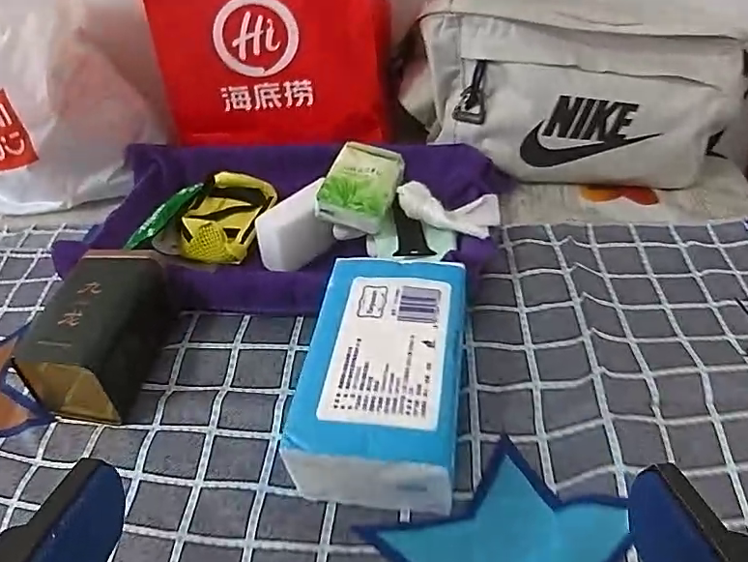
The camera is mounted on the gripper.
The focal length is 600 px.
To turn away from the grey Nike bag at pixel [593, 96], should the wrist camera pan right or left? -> Left
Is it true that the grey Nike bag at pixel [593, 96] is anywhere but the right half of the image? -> No
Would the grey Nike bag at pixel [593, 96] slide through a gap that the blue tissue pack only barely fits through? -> No
